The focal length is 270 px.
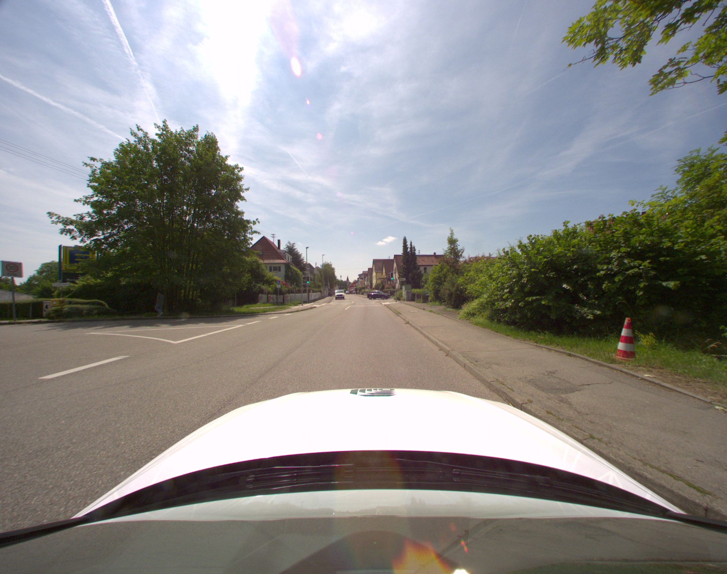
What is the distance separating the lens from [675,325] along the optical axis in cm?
629

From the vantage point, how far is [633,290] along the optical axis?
6.35m

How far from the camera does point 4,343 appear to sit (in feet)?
29.1

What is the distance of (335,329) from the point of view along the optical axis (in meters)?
10.7

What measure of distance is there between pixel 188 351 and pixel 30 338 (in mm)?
7593

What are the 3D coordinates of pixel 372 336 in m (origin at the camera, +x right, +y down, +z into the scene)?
(0.12, 1.64, 8.82)

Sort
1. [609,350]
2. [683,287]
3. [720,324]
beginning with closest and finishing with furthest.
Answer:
[609,350] → [720,324] → [683,287]

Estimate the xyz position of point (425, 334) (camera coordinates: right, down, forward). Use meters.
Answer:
(1.77, 1.52, 8.56)

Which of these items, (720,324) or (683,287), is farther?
(683,287)

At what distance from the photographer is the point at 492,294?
32.4 feet

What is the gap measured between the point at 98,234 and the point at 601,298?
2775 cm

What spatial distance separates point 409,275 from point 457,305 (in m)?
42.6

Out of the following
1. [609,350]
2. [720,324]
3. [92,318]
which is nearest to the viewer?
[609,350]

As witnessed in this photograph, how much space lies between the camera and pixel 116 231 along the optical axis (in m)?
18.2

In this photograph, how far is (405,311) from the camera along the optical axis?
17105mm

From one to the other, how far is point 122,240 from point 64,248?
1253cm

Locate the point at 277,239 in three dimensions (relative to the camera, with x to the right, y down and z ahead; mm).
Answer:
(-19464, -9652, 58359)

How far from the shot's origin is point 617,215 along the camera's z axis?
7305 millimetres

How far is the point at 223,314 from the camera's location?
70.1 feet

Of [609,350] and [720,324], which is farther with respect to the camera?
[720,324]

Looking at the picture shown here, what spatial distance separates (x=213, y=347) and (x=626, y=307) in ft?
34.8

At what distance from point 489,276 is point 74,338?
14951 millimetres

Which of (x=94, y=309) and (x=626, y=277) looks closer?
(x=626, y=277)
